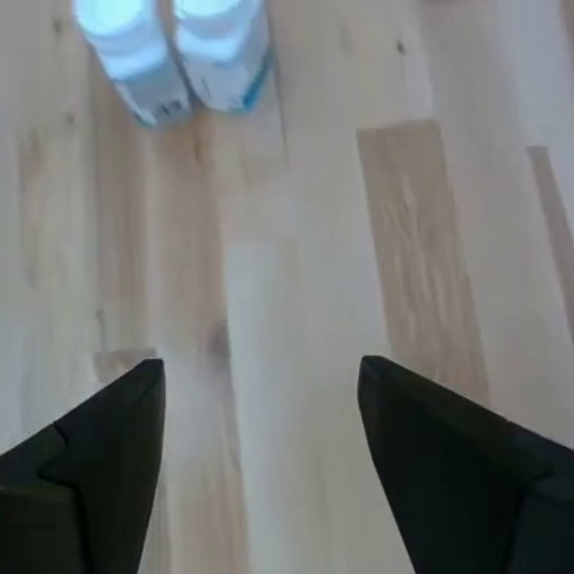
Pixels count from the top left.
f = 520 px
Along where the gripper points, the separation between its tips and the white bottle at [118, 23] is 18.6 cm.
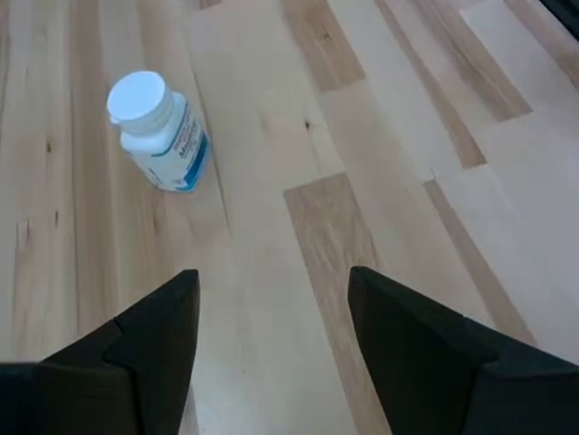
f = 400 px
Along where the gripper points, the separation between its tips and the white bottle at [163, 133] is 15.9 cm.
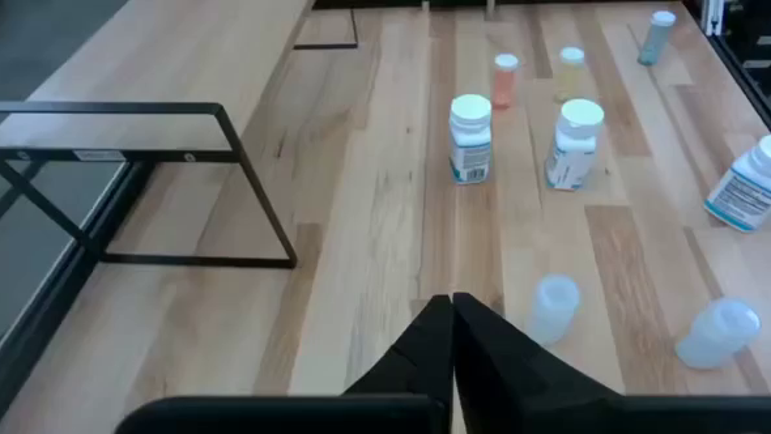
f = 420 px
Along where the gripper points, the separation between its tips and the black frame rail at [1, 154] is 21.1 cm.
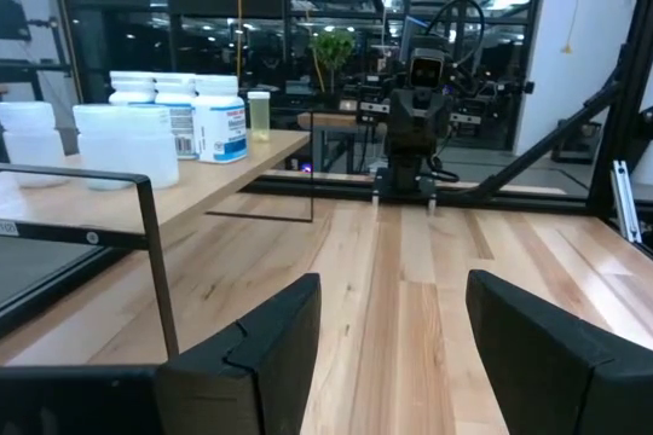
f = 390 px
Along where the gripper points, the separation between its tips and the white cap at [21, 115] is 19.2 cm.
